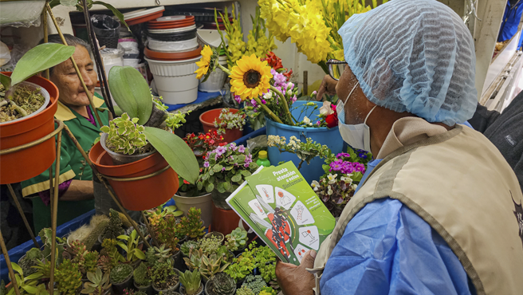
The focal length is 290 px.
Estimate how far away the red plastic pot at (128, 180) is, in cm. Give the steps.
Edges: (99, 173), (176, 173)
Real size ≈ 18.8 cm
Size in the image = 176 - 99 = 77 px
Distance = focal length · real size / size in the image = 290 · 18.8 / 77 = 70.8 cm
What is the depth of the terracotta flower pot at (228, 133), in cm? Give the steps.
Edges: (200, 122), (244, 122)
Real size ≈ 28.6 cm
Size in the image = 244 - 200 = 44 px
Distance = focal length · real size / size in the image = 290 · 28.6 / 44 = 188.5 cm
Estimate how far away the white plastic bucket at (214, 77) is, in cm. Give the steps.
Edges: (226, 57), (198, 89)
Real size ≈ 30.2 cm
Size in the image = √((226 - 198)² + (89 - 57)²) = 43 px
Distance = focal length · real size / size in the image = 290 · 30.2 / 43 = 203.7 cm
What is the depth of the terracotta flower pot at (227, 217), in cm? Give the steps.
Edges: (212, 216), (238, 225)
Real size ≈ 11.3 cm
Size in the image = √((238 - 212)² + (225 - 216)²) = 28 px
Distance = focal length · real size / size in the image = 290 · 11.3 / 28 = 117.0 cm
